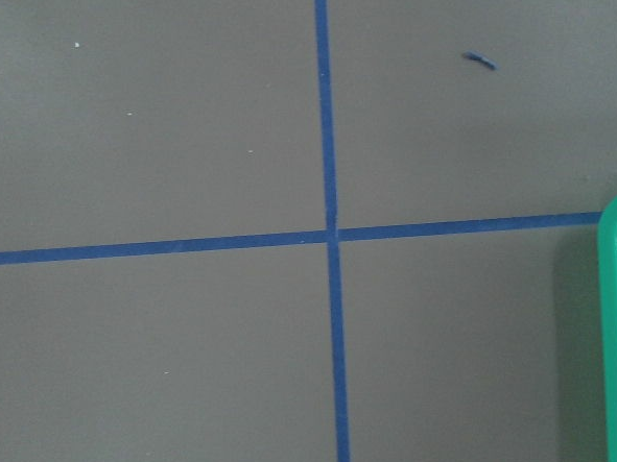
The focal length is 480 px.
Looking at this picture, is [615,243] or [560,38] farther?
[560,38]

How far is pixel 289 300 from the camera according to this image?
390 millimetres

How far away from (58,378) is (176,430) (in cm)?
10.4

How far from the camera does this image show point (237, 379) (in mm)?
386

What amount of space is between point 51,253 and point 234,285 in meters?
0.151

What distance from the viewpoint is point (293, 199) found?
39.4 cm

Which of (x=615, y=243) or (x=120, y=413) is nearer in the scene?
(x=615, y=243)

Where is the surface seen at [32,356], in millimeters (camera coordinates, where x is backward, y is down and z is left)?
(-388, 101, 222)

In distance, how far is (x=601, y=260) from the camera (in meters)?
0.358

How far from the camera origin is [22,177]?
0.396 metres

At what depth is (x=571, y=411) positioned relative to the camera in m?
0.384

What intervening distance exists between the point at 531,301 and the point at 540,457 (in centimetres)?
12.2

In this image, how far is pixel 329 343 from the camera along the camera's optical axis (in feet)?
1.272

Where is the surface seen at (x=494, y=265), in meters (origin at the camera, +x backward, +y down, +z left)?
(-0.390, 0.028, -0.149)

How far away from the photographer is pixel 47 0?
405 millimetres

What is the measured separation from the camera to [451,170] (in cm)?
39.5

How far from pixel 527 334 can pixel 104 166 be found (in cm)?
36.7

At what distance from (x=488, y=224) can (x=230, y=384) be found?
243 millimetres

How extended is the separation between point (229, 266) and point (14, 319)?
179 millimetres

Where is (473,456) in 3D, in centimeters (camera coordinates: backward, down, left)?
(-38.2, 17.7, -13.0)
